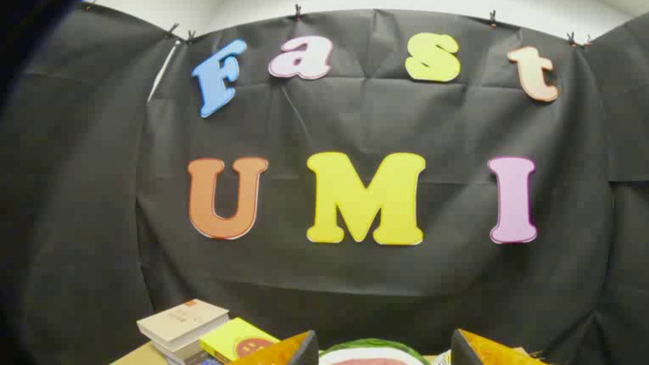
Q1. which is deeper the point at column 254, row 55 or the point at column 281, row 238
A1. I'd go with the point at column 254, row 55.

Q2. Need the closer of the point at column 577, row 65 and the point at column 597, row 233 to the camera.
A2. That's the point at column 597, row 233.

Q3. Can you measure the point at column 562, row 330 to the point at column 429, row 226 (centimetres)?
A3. Estimated: 71.4 centimetres.

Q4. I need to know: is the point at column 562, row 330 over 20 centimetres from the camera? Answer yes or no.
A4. Yes.

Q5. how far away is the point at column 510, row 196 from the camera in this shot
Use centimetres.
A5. Somewhere near 69.0 centimetres.

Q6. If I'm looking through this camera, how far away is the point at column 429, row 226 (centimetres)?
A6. It's roughly 75.0 centimetres from the lens.

